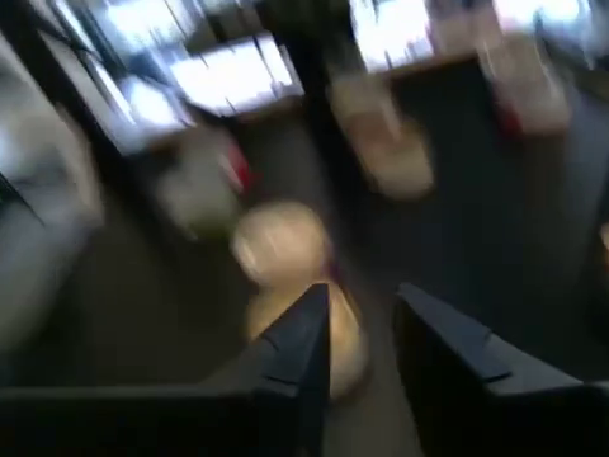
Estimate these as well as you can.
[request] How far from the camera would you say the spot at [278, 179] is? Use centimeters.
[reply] 49.4 cm.
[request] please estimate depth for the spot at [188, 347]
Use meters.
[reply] 0.352 m.
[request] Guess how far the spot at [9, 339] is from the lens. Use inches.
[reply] 16.4 in.
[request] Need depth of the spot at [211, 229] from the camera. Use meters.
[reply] 0.460 m.
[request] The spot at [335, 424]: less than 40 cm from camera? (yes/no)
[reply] Yes.
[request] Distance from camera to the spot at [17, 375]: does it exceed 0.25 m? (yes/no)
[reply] Yes.
